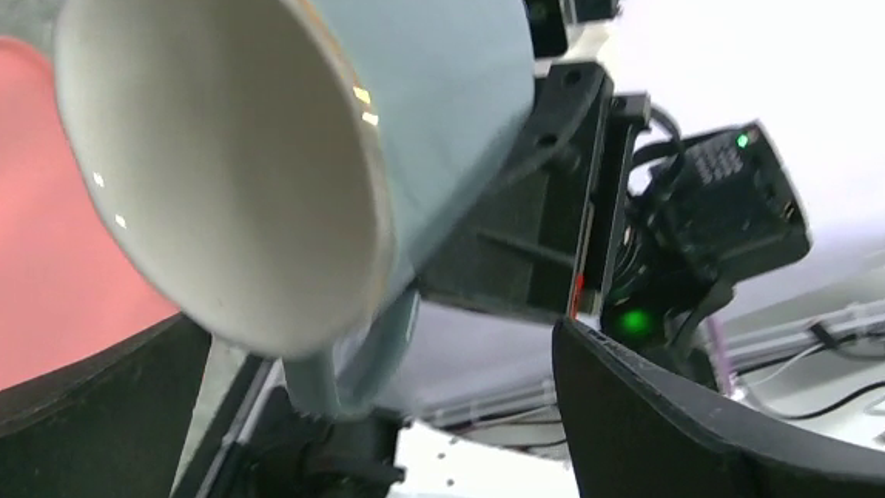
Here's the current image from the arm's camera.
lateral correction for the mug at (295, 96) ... Left.
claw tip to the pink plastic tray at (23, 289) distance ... 380 mm.
